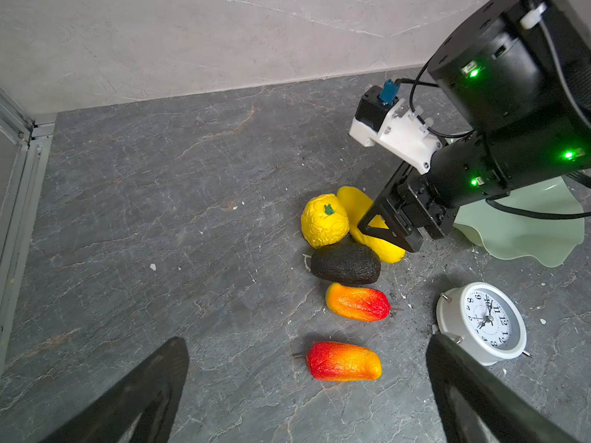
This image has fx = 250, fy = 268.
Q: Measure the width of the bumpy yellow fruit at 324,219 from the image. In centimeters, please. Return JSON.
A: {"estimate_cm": 6.3}
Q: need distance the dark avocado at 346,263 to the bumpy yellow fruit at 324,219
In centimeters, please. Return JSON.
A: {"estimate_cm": 6.0}
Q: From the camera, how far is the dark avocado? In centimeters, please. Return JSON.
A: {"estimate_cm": 31.3}
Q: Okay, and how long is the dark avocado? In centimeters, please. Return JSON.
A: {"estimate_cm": 9.0}
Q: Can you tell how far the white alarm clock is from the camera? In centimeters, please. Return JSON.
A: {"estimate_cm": 29.9}
